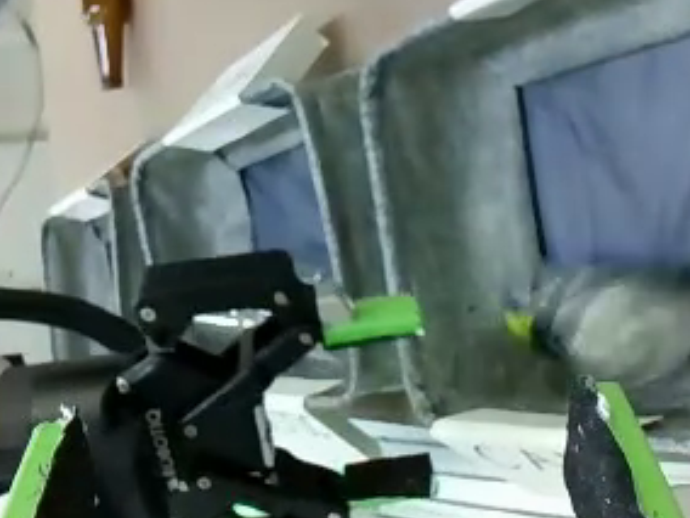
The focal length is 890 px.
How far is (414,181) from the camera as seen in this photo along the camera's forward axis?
19.33 inches

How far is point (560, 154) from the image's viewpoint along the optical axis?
0.497 meters

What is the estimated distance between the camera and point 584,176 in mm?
488

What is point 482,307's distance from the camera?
51.1 centimetres

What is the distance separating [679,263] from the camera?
1.445 feet

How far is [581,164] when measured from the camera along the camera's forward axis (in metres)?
0.488
